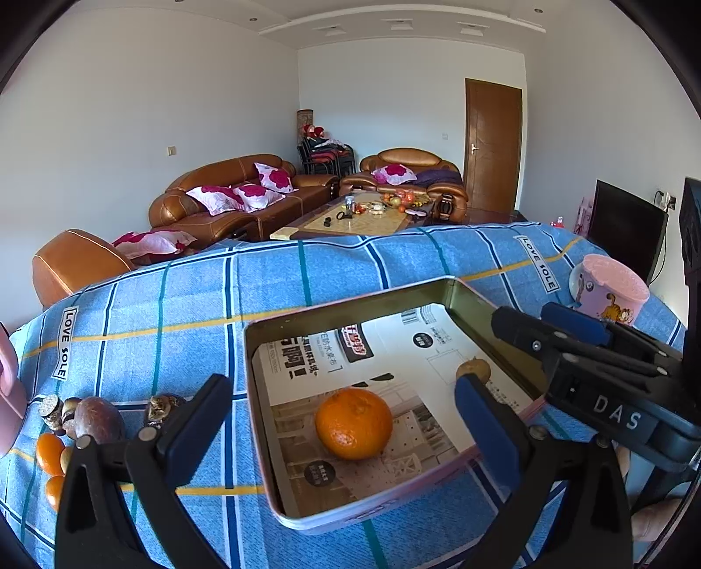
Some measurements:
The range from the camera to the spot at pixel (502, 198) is 3.44 m.
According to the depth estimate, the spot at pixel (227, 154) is 2.54 m from the camera.
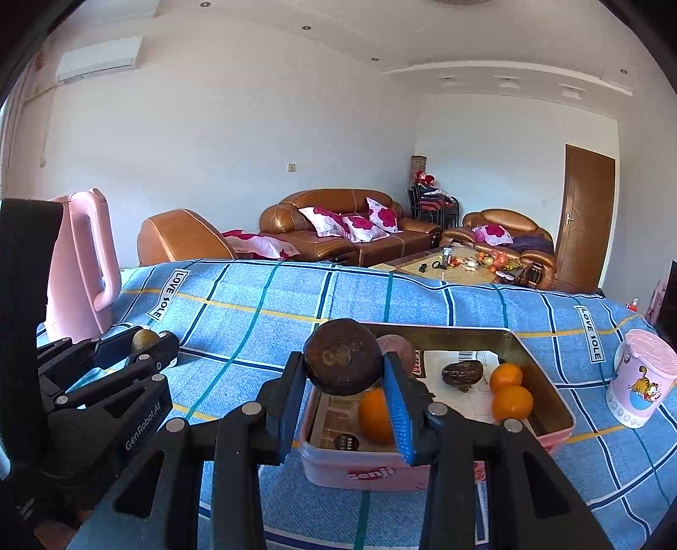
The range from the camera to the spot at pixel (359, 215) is 2.85 m.
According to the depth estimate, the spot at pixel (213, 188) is 2.02 m from the camera.
